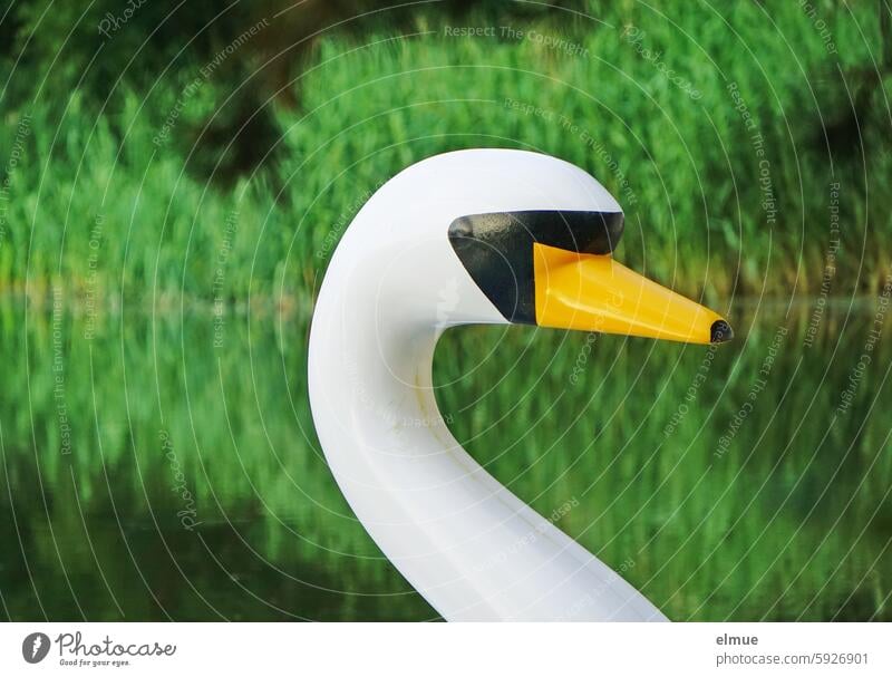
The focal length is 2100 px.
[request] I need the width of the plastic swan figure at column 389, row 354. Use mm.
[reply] 963 millimeters
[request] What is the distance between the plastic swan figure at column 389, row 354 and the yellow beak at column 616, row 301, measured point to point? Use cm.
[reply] 51.5 centimeters
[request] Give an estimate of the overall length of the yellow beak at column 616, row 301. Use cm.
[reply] 40.4 centimeters
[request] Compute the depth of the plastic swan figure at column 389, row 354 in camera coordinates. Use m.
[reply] 4.352 meters
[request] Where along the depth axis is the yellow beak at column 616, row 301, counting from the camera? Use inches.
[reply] 162.4 inches
